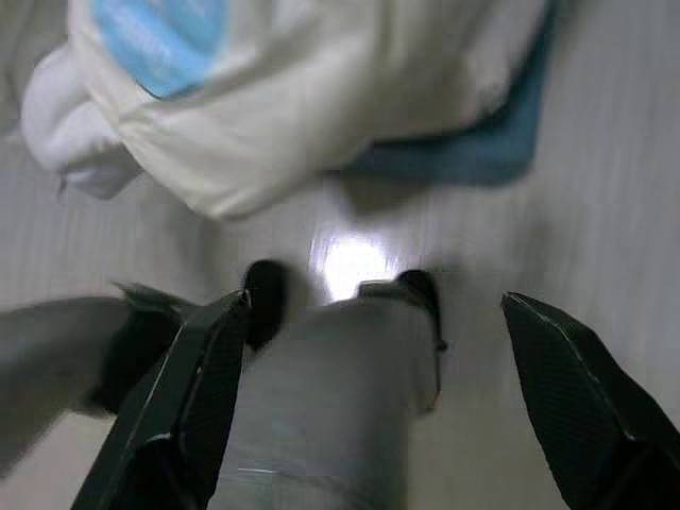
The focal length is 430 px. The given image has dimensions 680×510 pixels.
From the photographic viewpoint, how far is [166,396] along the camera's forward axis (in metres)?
0.071

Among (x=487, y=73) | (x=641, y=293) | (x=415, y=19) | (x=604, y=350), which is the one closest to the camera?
(x=604, y=350)

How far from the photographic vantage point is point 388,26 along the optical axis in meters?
0.195

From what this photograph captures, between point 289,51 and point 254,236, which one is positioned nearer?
point 289,51

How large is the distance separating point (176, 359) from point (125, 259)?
29.46 inches

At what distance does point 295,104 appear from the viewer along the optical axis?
0.739 ft

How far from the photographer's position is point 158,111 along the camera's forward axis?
248 mm

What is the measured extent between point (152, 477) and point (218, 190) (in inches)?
9.27

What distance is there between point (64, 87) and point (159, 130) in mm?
106

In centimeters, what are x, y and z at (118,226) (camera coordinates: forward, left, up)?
(75.5, 36.9, 4.5)

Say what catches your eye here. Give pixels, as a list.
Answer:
- teal underlayer (477,148)

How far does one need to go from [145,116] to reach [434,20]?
0.167 meters

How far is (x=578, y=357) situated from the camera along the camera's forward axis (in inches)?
3.16

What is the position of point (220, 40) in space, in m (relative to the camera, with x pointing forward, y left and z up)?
(0.206, 0.053, 0.099)

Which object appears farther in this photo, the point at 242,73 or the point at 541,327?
the point at 242,73

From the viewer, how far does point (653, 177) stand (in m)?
0.617

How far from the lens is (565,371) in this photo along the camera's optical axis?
0.272 feet

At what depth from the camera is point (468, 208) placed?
0.650 metres
